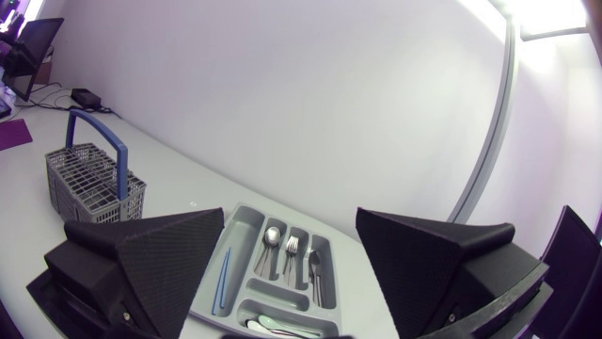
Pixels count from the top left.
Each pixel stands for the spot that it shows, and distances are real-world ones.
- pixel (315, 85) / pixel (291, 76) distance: 9 cm.
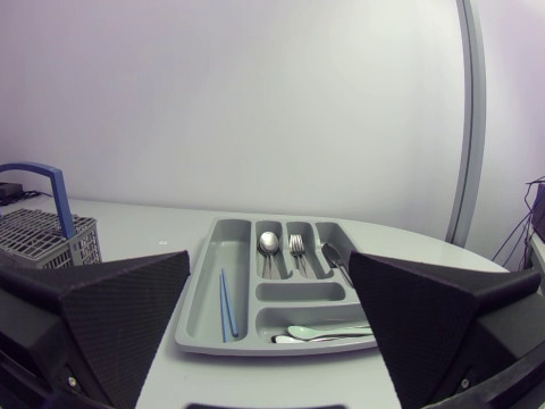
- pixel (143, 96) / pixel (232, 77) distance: 30 cm.
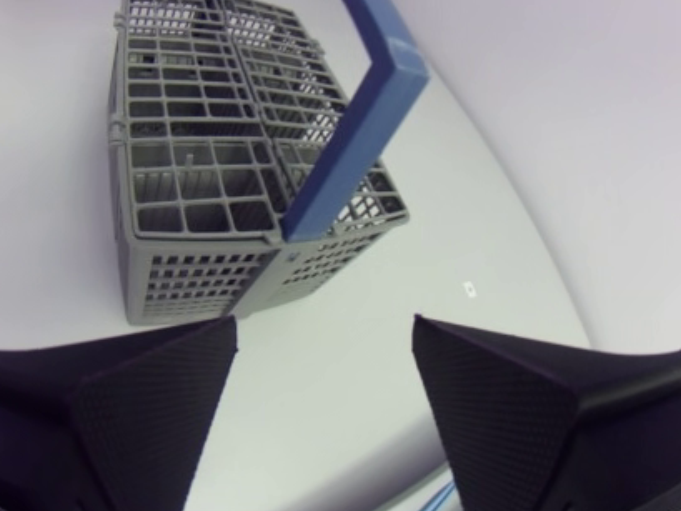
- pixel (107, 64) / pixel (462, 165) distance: 49 cm.
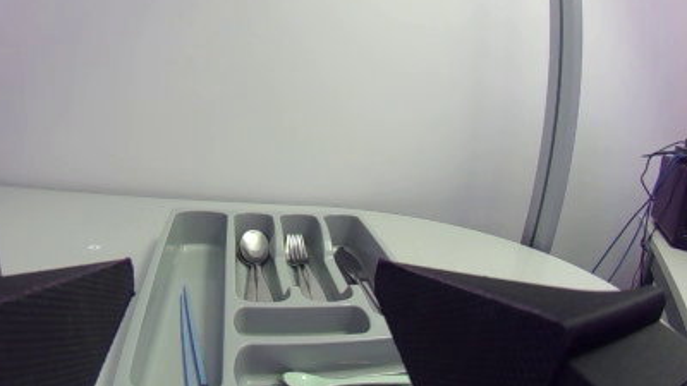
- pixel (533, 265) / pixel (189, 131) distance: 69 cm.
